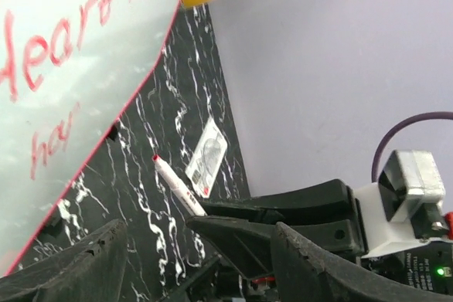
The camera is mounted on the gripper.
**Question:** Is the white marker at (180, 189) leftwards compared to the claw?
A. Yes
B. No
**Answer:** A. Yes

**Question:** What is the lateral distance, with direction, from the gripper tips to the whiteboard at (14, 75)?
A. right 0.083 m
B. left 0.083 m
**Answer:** B. left 0.083 m

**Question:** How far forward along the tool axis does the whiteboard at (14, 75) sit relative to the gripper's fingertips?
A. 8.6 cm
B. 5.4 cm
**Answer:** B. 5.4 cm

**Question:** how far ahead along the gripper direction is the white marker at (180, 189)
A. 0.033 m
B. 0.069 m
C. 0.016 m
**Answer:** B. 0.069 m

